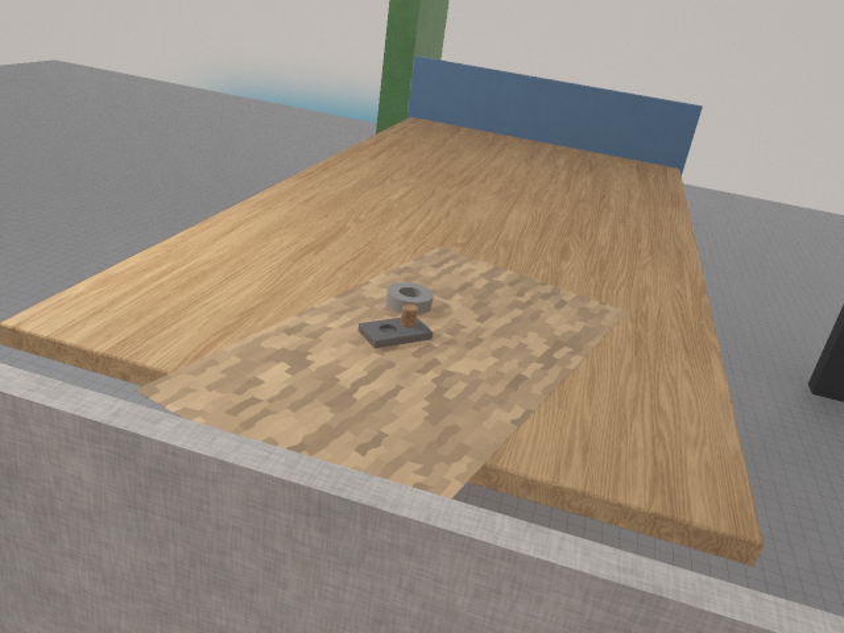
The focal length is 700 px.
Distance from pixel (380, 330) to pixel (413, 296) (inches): 5
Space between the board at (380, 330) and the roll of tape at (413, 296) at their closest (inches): 1
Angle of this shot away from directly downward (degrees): 64
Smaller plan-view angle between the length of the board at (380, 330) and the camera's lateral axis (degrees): 30
